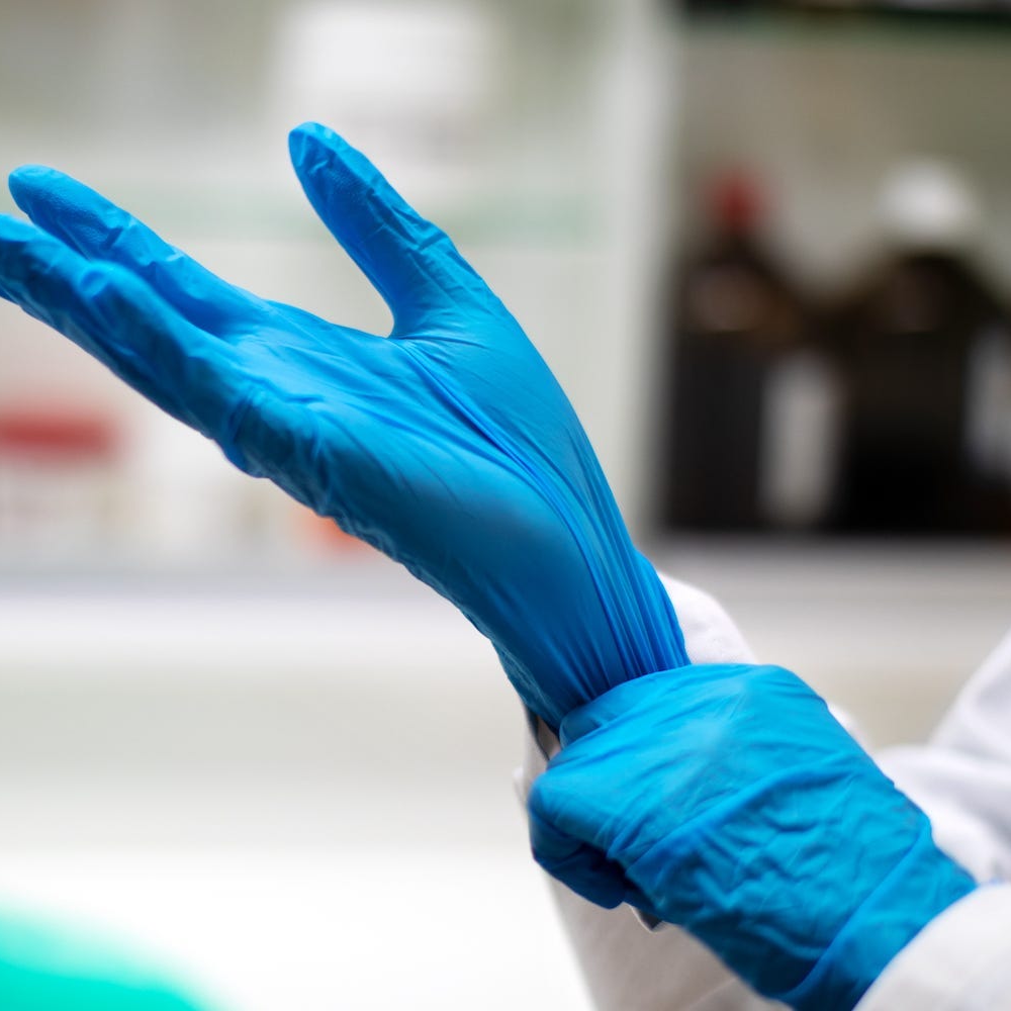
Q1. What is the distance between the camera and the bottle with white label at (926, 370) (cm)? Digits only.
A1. 87.6

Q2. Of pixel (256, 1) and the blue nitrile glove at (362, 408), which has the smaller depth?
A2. blue nitrile glove at (362, 408)

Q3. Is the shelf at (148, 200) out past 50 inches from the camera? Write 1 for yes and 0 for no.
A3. 0

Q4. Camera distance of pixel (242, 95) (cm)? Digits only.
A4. 87.3

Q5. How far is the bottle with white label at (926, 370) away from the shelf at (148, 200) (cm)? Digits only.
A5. 44.0

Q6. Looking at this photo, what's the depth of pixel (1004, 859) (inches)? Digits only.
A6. 20.1

